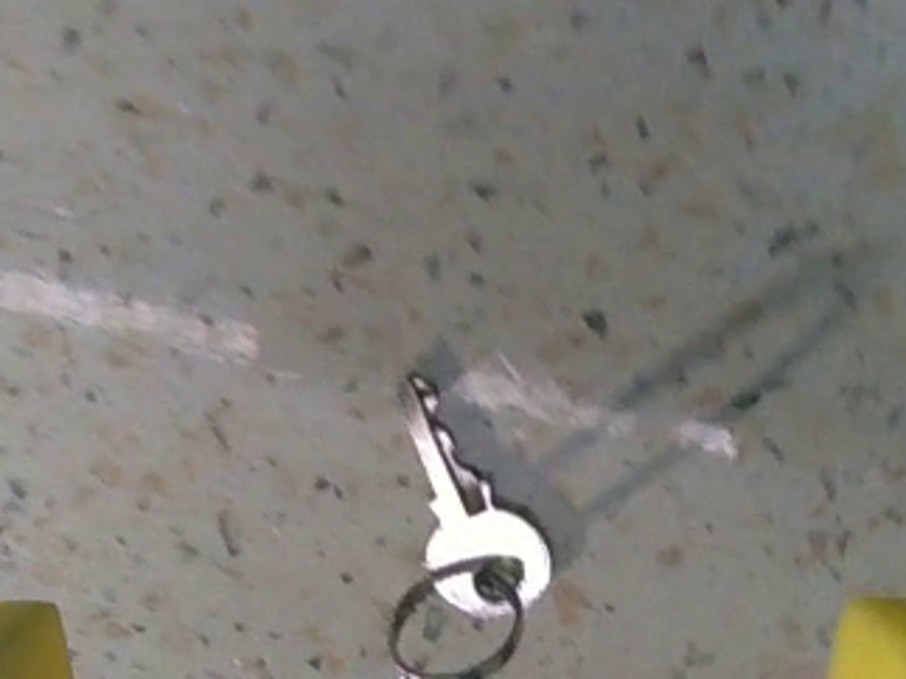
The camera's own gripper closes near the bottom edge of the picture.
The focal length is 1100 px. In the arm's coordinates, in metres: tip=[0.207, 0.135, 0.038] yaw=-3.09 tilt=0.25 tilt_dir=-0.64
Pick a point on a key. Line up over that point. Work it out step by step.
Key: at (461, 512)
Where the gripper would land: (498, 480)
Offset right in the picture ≈ -0.004 m
Offset up in the picture ≈ -0.004 m
Picture right, in the arm's axes = (cos(yaw), sin(yaw)) = (cos(-3.09), sin(-3.09)) = (-0.999, -0.052)
Picture up, in the arm's axes = (-sin(yaw), cos(yaw)) = (0.052, -0.999)
Move = offset right · picture right + offset up · picture up = -0.004 · (-0.999, -0.052) + (-0.004) · (0.052, -0.999) = (0.004, 0.004) m
Target = tip + move = (0.207, 0.135) + (0.004, 0.004) = (0.211, 0.139) m
Length of the move = √(0.004² + 0.004²) = 0.006 m
Lined up before moving (within 0.02 m)? 0.006 < 0.02, so yes
